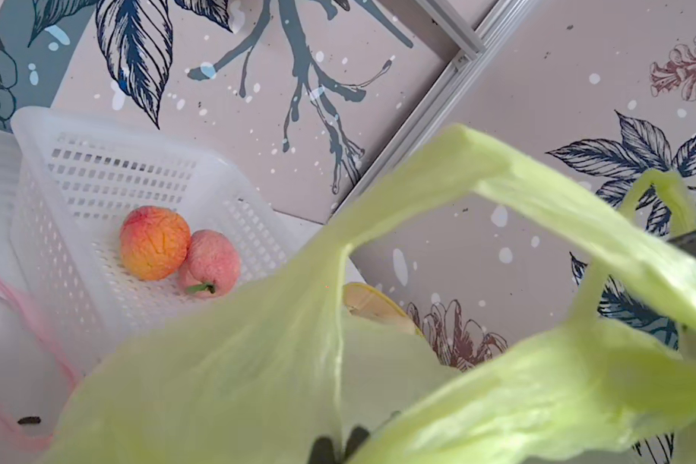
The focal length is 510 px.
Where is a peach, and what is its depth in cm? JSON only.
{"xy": [155, 228], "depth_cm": 48.4}
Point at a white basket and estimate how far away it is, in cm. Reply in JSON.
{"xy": [99, 168], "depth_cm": 49.1}
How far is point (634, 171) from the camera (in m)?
0.74
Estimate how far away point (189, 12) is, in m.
0.66
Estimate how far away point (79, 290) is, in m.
0.33
